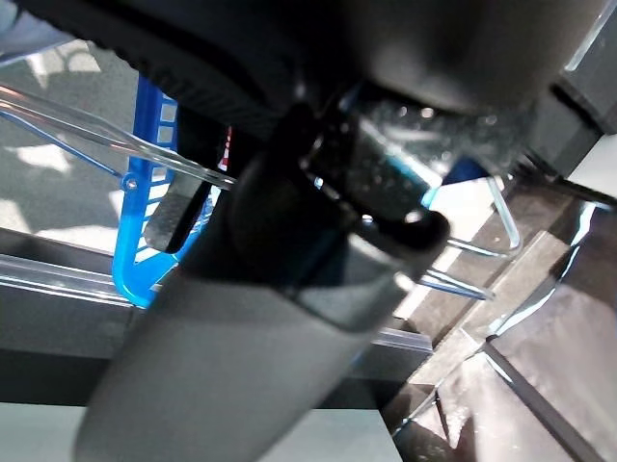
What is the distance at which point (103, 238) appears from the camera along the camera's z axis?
0.56 meters

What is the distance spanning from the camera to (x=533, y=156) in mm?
609

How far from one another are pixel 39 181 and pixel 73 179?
52 mm

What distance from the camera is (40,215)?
0.51m

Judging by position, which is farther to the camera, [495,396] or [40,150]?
[495,396]

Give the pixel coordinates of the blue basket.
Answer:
[135,261]

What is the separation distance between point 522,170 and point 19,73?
39.38 inches

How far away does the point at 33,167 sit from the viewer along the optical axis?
18.61 inches

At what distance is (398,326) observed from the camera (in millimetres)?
937

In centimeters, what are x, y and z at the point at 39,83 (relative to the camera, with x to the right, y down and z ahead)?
(-40.8, -24.0, 42.3)

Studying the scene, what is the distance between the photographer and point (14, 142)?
0.45 m

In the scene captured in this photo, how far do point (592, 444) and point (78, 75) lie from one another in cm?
128.1

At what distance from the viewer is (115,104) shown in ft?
1.53

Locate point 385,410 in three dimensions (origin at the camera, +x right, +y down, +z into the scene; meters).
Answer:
(0.236, 0.546, 0.956)

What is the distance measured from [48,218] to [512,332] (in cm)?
118.9

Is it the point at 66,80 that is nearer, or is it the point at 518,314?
the point at 66,80

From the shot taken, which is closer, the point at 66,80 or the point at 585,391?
the point at 66,80

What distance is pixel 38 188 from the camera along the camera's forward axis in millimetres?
490
